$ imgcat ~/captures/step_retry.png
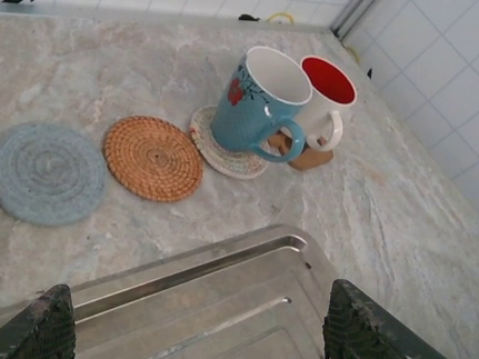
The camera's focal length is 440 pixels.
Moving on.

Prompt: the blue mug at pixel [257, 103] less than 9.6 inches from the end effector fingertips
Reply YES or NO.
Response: NO.

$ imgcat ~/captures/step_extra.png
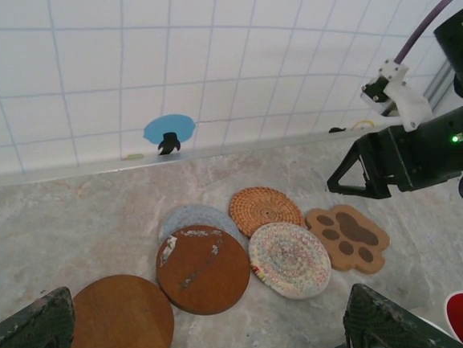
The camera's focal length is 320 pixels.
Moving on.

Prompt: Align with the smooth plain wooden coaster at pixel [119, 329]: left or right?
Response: From what I can see, left.

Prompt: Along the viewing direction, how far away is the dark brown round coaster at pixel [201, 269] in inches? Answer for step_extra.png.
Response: Roughly 14.1 inches.

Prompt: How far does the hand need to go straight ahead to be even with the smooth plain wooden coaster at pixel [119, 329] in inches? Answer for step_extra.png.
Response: Something like 5.4 inches.

